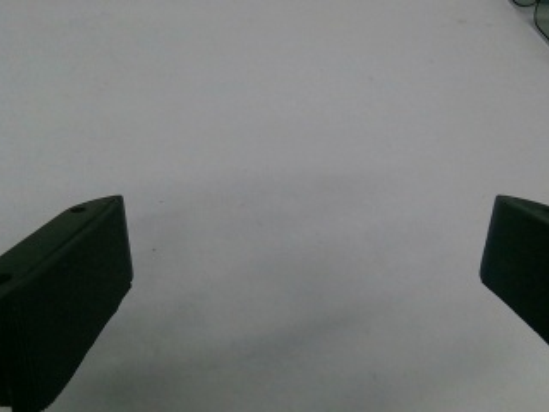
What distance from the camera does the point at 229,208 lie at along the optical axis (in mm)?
138

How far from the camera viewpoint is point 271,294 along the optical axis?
0.125m

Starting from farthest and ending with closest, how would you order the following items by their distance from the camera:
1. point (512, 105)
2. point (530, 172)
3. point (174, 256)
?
point (512, 105) → point (530, 172) → point (174, 256)

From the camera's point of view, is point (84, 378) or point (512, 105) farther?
point (512, 105)

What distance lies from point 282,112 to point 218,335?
0.328 ft

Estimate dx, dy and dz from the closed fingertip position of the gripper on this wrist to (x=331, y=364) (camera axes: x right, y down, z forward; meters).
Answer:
(0.006, 0.048, 0.006)

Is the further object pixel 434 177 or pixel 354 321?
pixel 434 177

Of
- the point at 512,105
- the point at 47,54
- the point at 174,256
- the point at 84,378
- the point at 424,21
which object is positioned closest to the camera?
the point at 84,378

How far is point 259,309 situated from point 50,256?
7.1 cm

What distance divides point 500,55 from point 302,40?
12.9 centimetres

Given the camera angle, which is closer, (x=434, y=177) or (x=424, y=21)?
(x=434, y=177)

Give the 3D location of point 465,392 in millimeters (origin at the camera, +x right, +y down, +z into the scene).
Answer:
(63, 61, 121)

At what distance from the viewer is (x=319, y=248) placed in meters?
0.137

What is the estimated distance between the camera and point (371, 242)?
14.3cm

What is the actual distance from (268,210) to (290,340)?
0.157 ft

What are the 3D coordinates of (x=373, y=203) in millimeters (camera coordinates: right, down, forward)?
(41, -1, 152)

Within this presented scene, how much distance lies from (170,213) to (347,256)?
6.6cm

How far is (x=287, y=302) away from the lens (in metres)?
0.124

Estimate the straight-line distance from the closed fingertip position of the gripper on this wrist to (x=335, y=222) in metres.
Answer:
0.035

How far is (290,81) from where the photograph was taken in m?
0.180

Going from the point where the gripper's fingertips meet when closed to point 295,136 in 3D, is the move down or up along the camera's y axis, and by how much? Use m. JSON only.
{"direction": "up", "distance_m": 0.032}

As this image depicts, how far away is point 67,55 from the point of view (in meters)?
0.162

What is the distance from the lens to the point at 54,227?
0.074m

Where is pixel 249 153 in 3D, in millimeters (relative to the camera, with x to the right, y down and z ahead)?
(-10, -21, 153)

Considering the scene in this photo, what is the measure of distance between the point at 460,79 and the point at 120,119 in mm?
180

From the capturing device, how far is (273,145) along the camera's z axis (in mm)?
158

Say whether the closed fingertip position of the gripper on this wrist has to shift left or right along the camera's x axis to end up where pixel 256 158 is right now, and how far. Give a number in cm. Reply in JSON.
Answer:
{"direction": "left", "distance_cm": 1.9}
